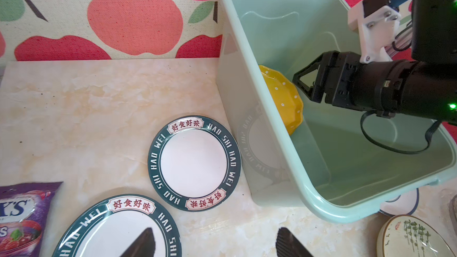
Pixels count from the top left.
> From the camera's perspective, if the gripper moves sideways to knock the purple packet at column 7, row 211 aside, is the gripper side closest to the purple packet at column 7, row 211 its right or left?
left
> To put the purple packet at column 7, row 211 dead centre, is aiming the camera a bit more to the left the correct fix?
yes
